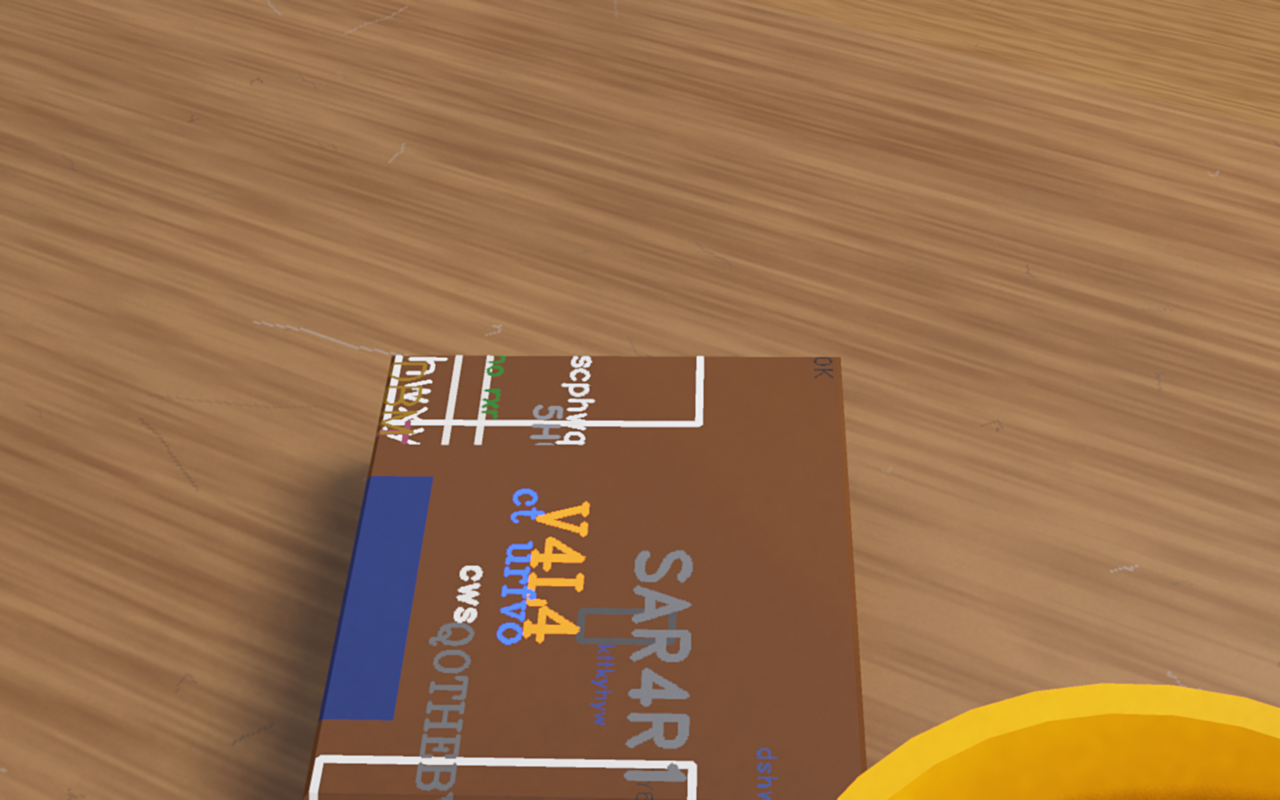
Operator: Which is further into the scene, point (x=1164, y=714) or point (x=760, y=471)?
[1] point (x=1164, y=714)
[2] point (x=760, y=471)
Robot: 2
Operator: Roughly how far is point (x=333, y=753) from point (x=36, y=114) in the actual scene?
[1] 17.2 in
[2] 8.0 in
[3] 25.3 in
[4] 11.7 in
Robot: 2
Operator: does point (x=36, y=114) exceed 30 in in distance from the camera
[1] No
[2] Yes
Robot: 1
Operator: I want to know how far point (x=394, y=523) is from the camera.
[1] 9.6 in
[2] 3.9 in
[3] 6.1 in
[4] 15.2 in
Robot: 1
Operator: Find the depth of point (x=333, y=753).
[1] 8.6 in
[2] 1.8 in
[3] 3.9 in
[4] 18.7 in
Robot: 1
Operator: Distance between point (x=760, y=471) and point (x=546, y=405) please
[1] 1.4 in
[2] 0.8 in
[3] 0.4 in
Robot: 1
